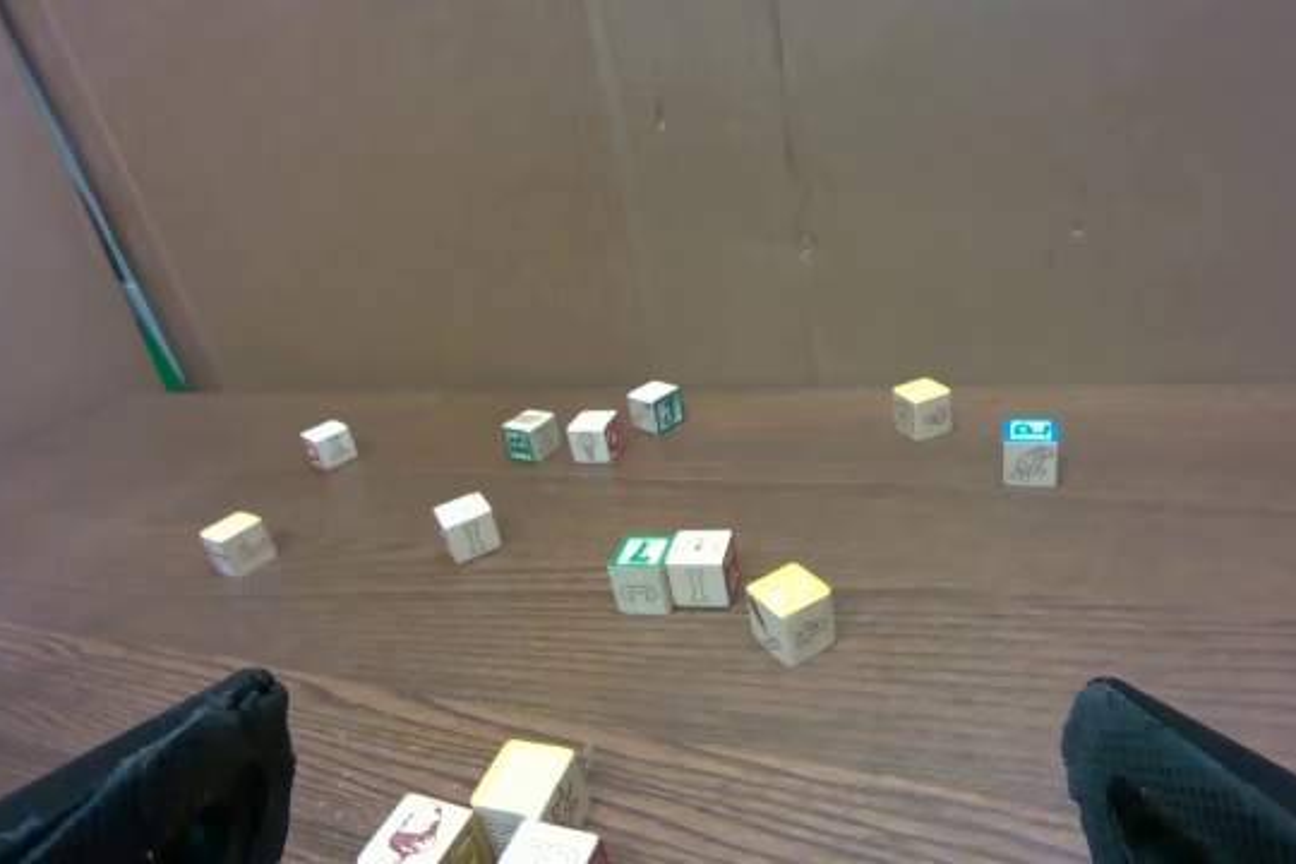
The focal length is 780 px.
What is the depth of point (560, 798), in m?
0.285
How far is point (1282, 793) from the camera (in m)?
0.066
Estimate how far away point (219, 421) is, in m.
0.825
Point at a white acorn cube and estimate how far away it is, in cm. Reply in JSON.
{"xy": [786, 596], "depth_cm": 35.5}
